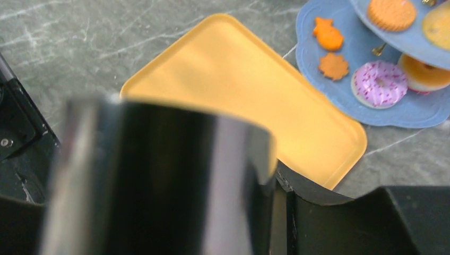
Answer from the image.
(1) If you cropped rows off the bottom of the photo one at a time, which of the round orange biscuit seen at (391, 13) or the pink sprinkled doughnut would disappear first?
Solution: The pink sprinkled doughnut
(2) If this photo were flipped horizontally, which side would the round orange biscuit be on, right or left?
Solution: Left
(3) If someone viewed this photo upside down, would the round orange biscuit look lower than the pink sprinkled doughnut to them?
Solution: Yes
